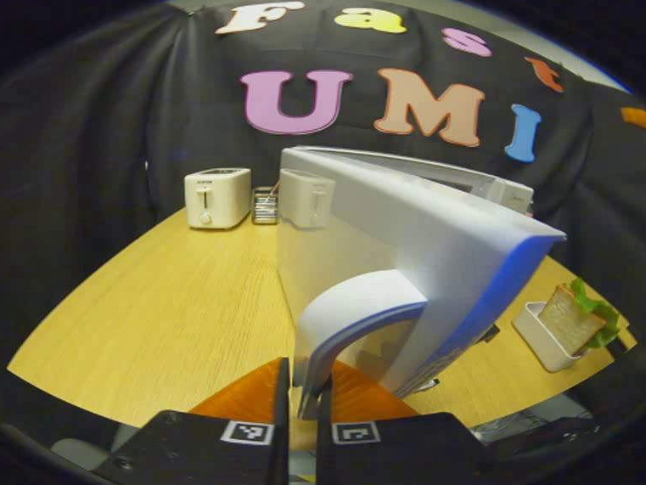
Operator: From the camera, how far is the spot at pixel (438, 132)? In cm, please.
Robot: 73.0
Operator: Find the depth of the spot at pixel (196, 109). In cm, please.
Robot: 68.0
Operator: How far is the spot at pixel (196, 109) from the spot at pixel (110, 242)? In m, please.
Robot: 0.533
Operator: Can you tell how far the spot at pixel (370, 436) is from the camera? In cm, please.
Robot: 5.8
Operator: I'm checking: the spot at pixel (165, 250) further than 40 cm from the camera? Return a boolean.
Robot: True
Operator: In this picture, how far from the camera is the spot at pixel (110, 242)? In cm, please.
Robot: 64.7
